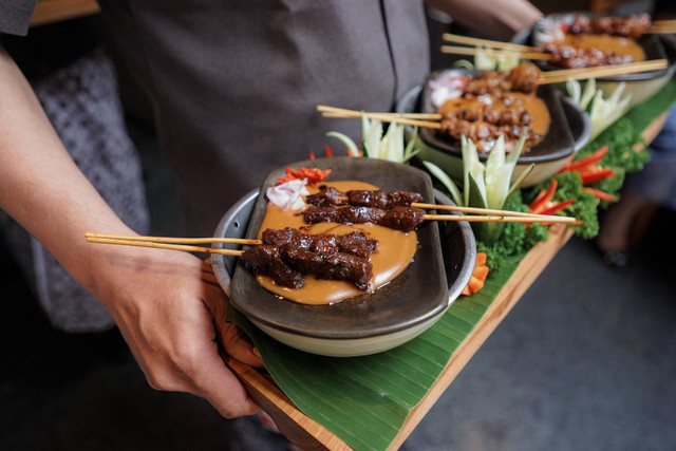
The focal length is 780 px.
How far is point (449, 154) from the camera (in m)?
0.739
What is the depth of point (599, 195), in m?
0.766
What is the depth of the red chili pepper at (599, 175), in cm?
77.0
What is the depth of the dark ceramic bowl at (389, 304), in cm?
57.8
